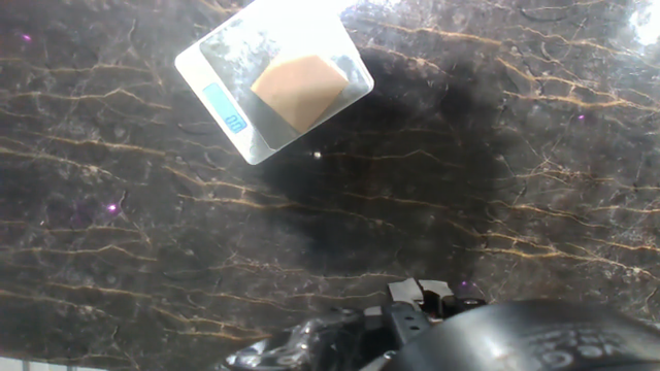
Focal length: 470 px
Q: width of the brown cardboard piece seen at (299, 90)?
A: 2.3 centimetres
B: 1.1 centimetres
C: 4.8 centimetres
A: C
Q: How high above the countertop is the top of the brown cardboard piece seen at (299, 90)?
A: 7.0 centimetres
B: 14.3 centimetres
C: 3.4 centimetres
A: A
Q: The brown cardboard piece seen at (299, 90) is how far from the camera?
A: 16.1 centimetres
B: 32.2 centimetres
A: B
